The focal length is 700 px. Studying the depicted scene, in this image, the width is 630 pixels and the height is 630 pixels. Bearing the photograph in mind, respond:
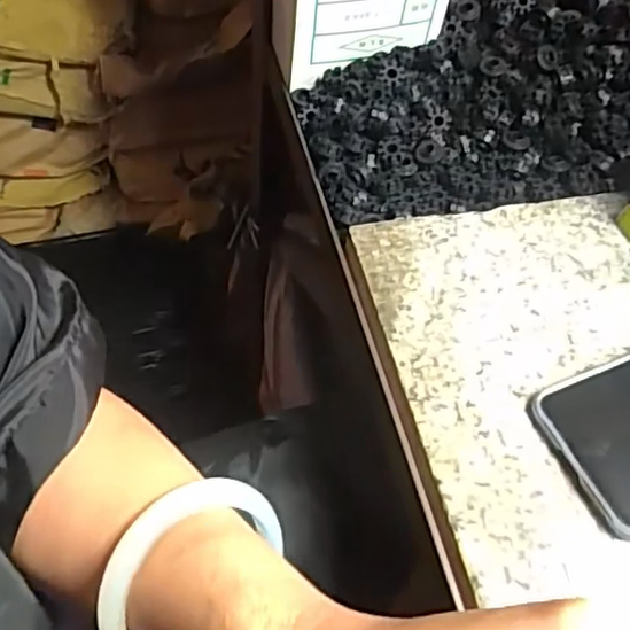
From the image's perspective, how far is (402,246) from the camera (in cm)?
44.6

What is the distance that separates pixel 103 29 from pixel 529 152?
712 mm

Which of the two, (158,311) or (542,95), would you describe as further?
(158,311)

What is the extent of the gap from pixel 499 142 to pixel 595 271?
11.3 cm

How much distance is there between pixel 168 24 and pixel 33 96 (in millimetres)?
249

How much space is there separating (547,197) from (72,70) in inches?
31.55

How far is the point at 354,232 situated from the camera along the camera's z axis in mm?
451

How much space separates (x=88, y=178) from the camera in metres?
1.290

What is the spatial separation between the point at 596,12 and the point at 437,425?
32.9 centimetres

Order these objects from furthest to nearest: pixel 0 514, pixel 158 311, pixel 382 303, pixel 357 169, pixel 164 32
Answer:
pixel 158 311
pixel 164 32
pixel 357 169
pixel 382 303
pixel 0 514

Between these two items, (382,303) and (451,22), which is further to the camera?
(451,22)

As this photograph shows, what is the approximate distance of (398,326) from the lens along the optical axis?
41.2 centimetres

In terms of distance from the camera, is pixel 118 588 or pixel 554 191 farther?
pixel 554 191

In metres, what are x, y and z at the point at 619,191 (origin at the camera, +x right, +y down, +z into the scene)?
(0.194, -0.083, 0.480)

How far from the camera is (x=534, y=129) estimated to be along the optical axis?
496 mm

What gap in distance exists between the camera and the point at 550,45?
1.696ft

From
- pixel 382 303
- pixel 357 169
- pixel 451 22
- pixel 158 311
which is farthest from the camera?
pixel 158 311

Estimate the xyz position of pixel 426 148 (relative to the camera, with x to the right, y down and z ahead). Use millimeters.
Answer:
(77, -117, 494)

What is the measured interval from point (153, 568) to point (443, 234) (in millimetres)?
291

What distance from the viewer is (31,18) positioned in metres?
0.929

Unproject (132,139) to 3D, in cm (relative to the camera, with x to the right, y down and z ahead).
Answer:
(-31.8, -30.6, 117.2)

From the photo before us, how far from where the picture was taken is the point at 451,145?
0.499 meters

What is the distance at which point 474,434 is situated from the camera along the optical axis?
1.244 feet
